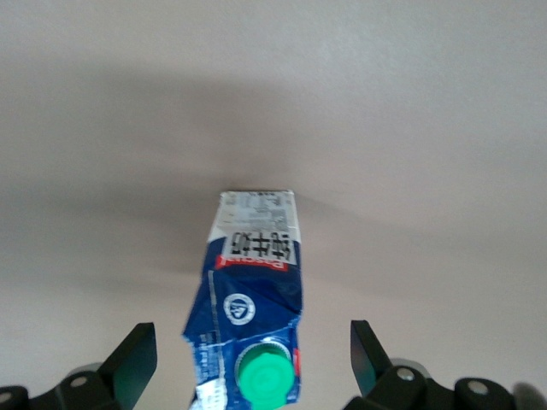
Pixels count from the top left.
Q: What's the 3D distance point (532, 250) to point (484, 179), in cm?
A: 11.7 centimetres
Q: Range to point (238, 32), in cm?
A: 29.3 centimetres
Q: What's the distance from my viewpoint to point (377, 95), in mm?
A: 314 millimetres
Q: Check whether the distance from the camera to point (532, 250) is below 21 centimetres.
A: no
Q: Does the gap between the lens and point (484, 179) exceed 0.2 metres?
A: yes
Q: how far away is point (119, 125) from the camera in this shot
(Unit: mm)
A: 321 millimetres
